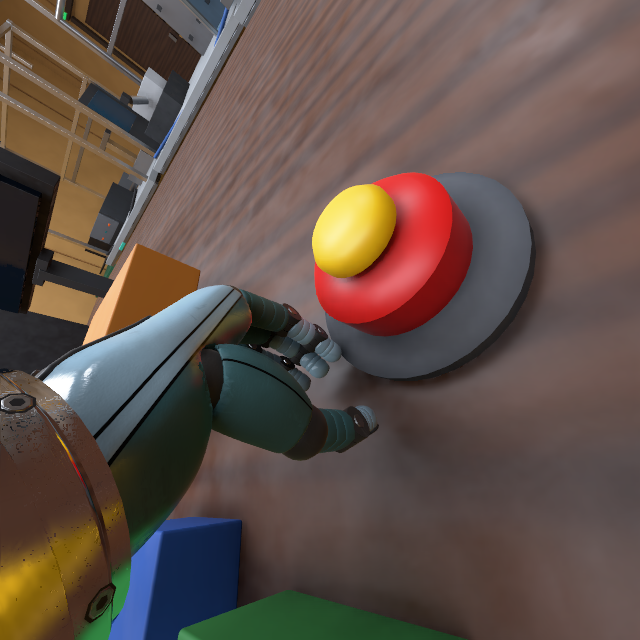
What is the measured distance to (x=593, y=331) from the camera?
0.331 ft

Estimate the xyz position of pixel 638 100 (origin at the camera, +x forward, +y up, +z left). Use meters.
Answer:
(0.113, 0.086, -0.126)

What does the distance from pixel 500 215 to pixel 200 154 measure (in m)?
0.946

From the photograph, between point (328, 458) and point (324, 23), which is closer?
point (328, 458)

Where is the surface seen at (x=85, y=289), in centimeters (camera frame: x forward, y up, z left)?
(109.2, 11.6, 89.5)

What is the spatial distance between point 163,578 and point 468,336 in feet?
0.682

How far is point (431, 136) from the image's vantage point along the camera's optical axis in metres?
0.188

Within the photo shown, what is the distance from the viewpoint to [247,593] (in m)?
0.178

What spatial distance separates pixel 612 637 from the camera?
3.09 inches

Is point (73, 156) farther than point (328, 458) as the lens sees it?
Yes

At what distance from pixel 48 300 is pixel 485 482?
5076 mm

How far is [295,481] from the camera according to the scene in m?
0.179

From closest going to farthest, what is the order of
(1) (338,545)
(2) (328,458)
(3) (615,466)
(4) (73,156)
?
(3) (615,466), (1) (338,545), (2) (328,458), (4) (73,156)

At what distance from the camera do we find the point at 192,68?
16.478 ft

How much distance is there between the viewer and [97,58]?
4.867 metres

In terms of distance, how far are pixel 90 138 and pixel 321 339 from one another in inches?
277.18

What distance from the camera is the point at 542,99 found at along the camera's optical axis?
0.463 ft

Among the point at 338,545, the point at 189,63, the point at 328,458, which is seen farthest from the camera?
the point at 189,63

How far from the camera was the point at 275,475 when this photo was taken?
193mm

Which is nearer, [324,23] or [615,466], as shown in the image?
[615,466]

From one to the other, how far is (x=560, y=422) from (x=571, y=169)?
0.105 m

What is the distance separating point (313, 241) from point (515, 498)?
0.426ft

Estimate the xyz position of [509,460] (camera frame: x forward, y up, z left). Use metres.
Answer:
(0.106, -0.052, -0.071)
